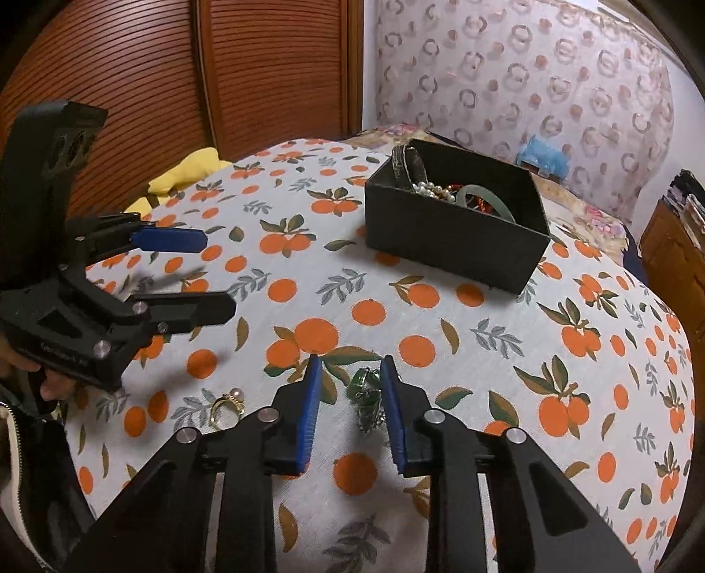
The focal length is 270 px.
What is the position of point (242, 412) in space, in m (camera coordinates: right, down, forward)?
(-0.058, 0.061, 0.127)

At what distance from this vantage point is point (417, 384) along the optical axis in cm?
13.8

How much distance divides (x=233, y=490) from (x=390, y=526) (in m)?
0.089

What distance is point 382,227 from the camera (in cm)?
18.8

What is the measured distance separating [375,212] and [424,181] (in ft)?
0.307

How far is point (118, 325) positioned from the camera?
0.253ft

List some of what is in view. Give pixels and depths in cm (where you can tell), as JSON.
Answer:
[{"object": "black rectangular cardboard box", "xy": [454, 238], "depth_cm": 16.8}, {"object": "pale bead", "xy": [227, 408], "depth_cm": 12.9}, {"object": "pale green bangle", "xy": [485, 196]}]

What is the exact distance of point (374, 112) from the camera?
1.915 metres

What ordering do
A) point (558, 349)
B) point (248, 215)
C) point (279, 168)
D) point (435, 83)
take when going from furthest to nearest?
1. point (435, 83)
2. point (279, 168)
3. point (248, 215)
4. point (558, 349)

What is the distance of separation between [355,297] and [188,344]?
4.60 inches

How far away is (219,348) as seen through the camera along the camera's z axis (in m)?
0.154

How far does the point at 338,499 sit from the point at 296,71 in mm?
1221

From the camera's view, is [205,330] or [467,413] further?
[205,330]

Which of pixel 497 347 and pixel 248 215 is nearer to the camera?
pixel 497 347

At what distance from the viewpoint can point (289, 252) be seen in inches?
8.21

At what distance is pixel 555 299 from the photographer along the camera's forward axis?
0.564 feet

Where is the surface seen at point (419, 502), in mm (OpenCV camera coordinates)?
(32, 96, 98)

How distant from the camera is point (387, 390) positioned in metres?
0.099
